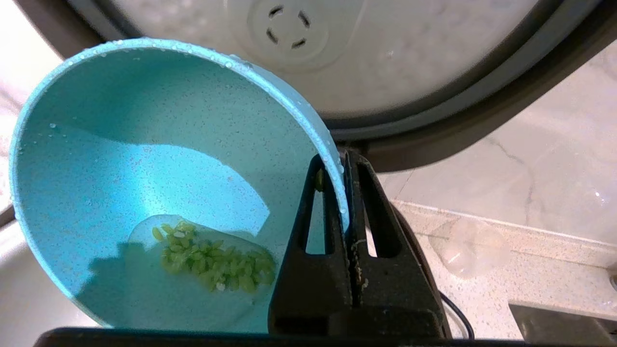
From the camera, how far is the teal-blue bowl near [144, 159], in centimeters?

16.5 centimeters

Depth of point [174, 201] from the viewer, in centimeters?

17.8 centimeters

In three-dimensional space, how far apart are point [524, 182] and the teal-blue bowl near [144, 159], in centimeters?

43.1 centimeters

camera to point [86, 246] longer than camera to point [169, 213]?

no

depth of point [524, 182]
I need it in centimeters.

39.7 centimeters

How much farther off is point [141, 227] than point [207, 113], in centimeters?

2.3 centimeters

Please report the distance between the lens and point [207, 110]. I need it in centimeters.

14.8 centimeters

